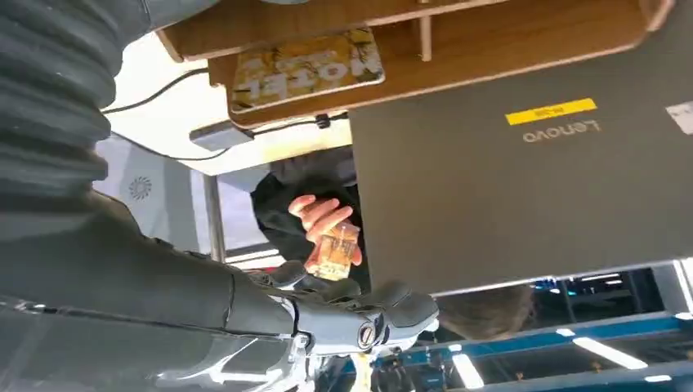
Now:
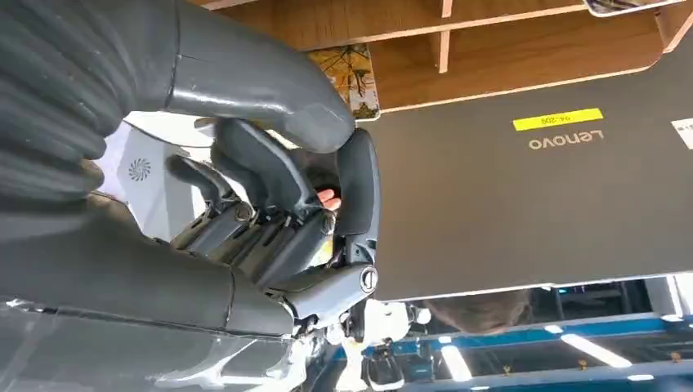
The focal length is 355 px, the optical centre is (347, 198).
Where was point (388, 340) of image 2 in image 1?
[397, 349]
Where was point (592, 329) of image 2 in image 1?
[605, 331]
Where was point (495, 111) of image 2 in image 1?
[486, 104]
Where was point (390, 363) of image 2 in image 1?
[400, 374]
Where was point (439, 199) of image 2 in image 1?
[435, 197]
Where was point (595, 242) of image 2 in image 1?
[596, 232]
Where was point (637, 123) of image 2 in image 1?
[632, 111]
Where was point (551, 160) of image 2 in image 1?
[546, 152]
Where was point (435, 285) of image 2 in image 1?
[436, 283]
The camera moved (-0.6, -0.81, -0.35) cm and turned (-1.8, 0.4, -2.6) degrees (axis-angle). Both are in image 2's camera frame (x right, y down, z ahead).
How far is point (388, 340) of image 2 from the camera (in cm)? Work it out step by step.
In image 1: (397, 349)
Lens distortion: small
Corrected for the turn = (397, 349) rotated by (1.8, -0.4, 2.6) degrees = (387, 338)
Disparity in y = 338 - 340 = -2 px, too small to triangulate
Estimated depth ≈ 193.6 cm
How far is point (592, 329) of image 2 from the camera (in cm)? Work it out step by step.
In image 1: (605, 331)
Lens distortion: small
Corrected for the turn = (605, 331) rotated by (1.8, -0.4, 2.6) degrees = (592, 329)
Disparity in x = 592 - 592 = 0 px, too small to triangulate
Estimated depth ≈ 487.7 cm
